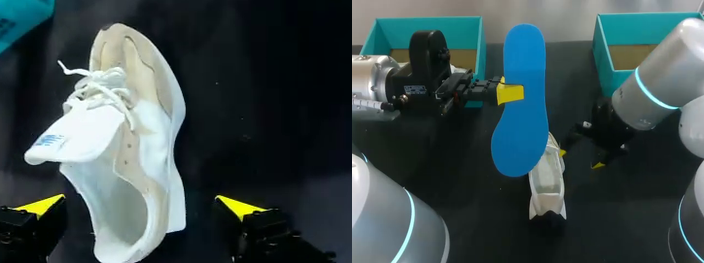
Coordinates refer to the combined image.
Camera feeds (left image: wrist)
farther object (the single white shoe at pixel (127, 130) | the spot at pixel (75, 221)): spot at pixel (75, 221)
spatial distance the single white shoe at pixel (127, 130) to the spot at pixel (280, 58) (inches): 8
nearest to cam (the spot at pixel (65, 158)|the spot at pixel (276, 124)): spot at pixel (65, 158)
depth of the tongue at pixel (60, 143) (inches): 5
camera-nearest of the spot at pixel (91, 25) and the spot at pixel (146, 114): spot at pixel (146, 114)
